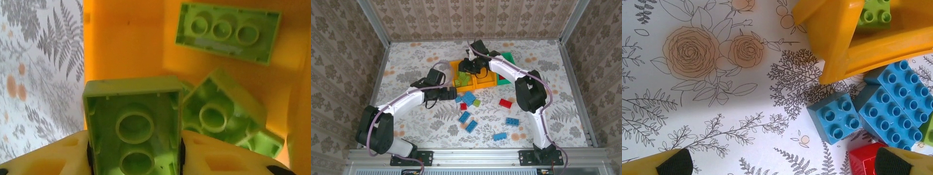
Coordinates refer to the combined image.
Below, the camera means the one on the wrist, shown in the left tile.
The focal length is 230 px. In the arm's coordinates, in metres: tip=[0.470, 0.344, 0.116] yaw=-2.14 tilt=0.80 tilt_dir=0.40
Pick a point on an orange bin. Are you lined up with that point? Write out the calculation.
Orange bin: pixel (121, 3)
Where the gripper would land, going straight down: (136, 141)
Offset right in the picture ~ -0.043 m
Offset up in the picture ~ 0.069 m
Picture right, in the arm's axes = (cos(yaw), sin(yaw)) = (cos(-2.14), sin(-2.14)) = (-0.539, -0.842)
Picture up, in the arm's axes = (-sin(yaw), cos(yaw)) = (0.842, -0.539)
Move = offset right * picture right + offset up * picture up = -0.043 * (-0.539, -0.842) + 0.069 * (0.842, -0.539) = (0.081, -0.001) m
Target = tip + move = (0.470, 0.344) + (0.081, -0.001) = (0.551, 0.343) m
Distance to move = sqrt(0.081**2 + (-0.001)**2) = 0.081 m
Lined up (within 0.02 m)? 0.081 >= 0.02, so no
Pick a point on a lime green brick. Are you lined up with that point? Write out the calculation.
Lime green brick: pixel (133, 131)
Where the gripper would land, going straight down: (136, 141)
Offset right in the picture ~ 0.007 m
Offset up in the picture ~ 0.009 m
Picture right, in the arm's axes = (cos(yaw), sin(yaw)) = (cos(-2.14), sin(-2.14)) = (-0.539, -0.842)
Picture up, in the arm's axes = (-sin(yaw), cos(yaw)) = (0.842, -0.539)
Move = offset right * picture right + offset up * picture up = 0.007 * (-0.539, -0.842) + 0.009 * (0.842, -0.539) = (0.004, -0.011) m
Target = tip + move = (0.470, 0.344) + (0.004, -0.011) = (0.474, 0.333) m
Distance to move = sqrt(0.004**2 + (-0.011)**2) = 0.012 m
Lined up (within 0.02 m)? 0.012 < 0.02, so yes
